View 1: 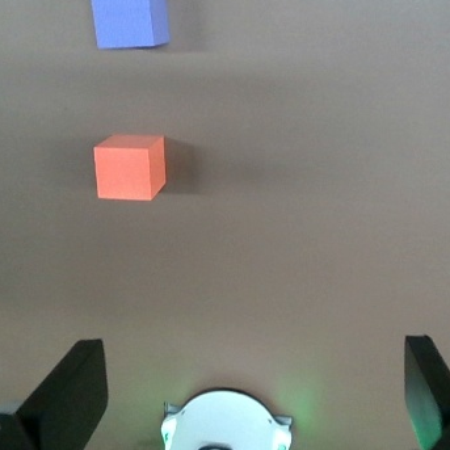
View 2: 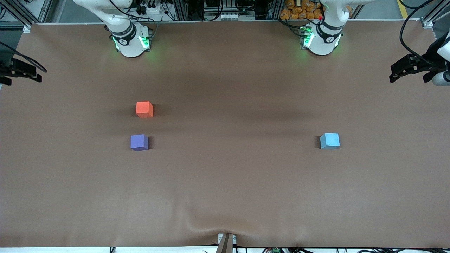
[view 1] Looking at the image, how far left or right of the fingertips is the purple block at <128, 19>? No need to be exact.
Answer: 6in left
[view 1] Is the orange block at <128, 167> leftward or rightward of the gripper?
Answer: left
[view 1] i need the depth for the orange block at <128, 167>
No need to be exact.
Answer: 22in
